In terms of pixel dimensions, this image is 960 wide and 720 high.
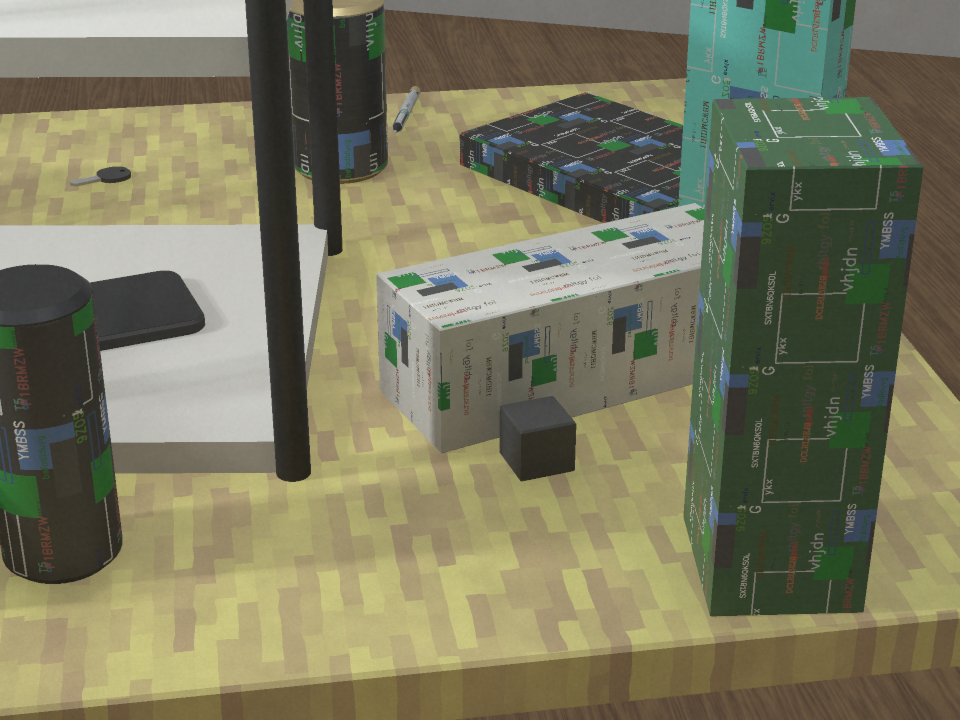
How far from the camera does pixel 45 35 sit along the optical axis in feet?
2.36

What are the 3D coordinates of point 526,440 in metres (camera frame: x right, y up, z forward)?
(0.022, -0.038, 0.803)

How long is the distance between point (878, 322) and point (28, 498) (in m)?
0.36

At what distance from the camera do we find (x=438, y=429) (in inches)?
32.78

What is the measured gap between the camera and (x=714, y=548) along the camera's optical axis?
70.5 centimetres

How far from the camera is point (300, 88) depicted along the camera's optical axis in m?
1.12

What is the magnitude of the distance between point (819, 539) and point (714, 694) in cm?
111.7

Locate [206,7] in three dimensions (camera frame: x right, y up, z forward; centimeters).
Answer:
(-12.3, 15.8, 75.6)

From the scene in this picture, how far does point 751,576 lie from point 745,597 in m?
0.01

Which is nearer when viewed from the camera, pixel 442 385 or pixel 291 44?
pixel 442 385

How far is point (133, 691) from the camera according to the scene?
676 millimetres

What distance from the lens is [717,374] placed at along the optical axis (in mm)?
690

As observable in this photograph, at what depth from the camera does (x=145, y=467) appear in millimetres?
819

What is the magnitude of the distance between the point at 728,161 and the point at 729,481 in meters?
0.13

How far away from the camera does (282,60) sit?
0.72m

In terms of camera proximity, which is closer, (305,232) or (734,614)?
(734,614)

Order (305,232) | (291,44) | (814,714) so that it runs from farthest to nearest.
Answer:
(814,714)
(291,44)
(305,232)
